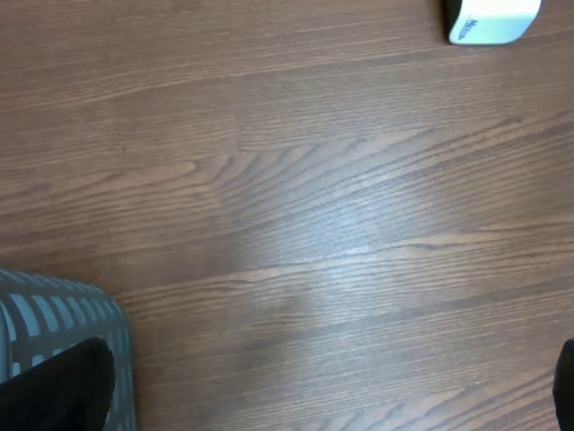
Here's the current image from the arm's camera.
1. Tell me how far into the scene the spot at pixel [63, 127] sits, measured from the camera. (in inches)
About 18.3 in.
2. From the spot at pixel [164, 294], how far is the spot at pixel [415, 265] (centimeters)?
About 26.6 cm.
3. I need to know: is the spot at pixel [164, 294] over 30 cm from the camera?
Yes.
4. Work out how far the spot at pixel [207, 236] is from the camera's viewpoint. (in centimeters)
About 44.9 cm.
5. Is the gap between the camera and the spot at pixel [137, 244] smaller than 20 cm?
No.
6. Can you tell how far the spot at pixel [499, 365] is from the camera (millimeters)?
About 432 mm.
